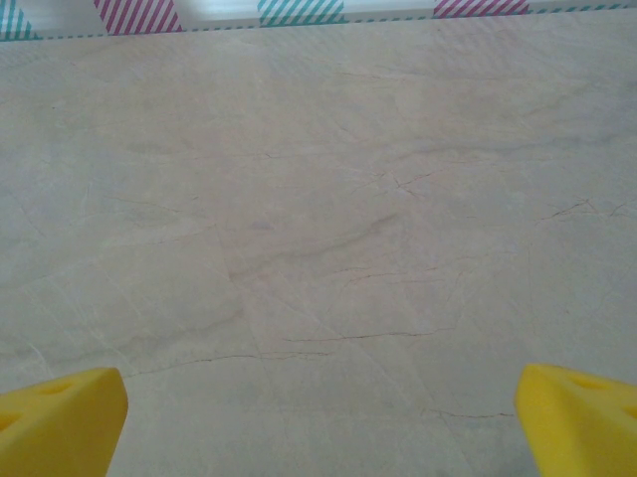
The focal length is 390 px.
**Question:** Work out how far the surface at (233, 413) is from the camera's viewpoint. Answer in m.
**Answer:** 0.157 m.

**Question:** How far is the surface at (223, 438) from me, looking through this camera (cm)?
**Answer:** 15.1 cm.

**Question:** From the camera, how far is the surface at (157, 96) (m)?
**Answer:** 0.316 m.

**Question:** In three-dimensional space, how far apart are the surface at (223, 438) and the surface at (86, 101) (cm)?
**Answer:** 30.0 cm.

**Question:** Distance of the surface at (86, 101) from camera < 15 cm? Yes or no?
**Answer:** No.

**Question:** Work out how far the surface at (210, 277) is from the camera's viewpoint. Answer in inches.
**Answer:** 7.9 in.

